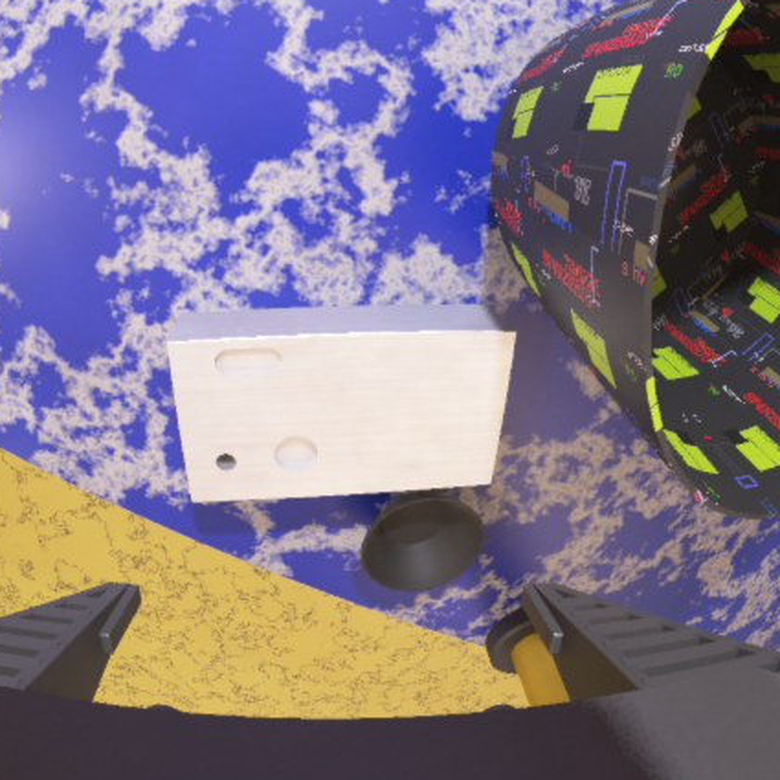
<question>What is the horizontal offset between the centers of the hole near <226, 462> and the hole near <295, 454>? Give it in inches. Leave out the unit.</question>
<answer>1.5</answer>
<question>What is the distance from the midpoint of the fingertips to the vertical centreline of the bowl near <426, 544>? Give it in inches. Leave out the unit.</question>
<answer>7.4</answer>
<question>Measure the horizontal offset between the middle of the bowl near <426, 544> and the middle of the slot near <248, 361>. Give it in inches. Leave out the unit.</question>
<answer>6.9</answer>
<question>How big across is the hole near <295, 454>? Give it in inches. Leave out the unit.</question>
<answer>0.9</answer>
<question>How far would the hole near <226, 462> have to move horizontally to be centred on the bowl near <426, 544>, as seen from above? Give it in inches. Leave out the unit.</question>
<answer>5.7</answer>
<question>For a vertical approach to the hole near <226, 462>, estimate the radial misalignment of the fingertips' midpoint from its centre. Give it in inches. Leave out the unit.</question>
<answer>3.8</answer>
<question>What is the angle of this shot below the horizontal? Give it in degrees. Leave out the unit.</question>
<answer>60</answer>
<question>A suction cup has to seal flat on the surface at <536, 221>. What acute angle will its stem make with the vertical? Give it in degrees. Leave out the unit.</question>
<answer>84</answer>
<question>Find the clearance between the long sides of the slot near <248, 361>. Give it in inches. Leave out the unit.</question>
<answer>0.6</answer>
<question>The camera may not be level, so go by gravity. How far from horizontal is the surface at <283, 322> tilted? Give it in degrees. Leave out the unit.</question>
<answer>90</answer>
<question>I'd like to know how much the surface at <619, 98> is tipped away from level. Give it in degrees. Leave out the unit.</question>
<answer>87</answer>
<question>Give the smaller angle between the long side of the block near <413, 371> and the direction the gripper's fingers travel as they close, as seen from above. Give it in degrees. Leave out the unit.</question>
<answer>0</answer>
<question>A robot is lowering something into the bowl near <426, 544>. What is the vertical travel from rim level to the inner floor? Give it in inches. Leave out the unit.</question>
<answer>1.1</answer>
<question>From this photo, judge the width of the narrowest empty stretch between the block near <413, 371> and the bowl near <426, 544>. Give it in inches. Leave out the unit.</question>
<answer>0.4</answer>
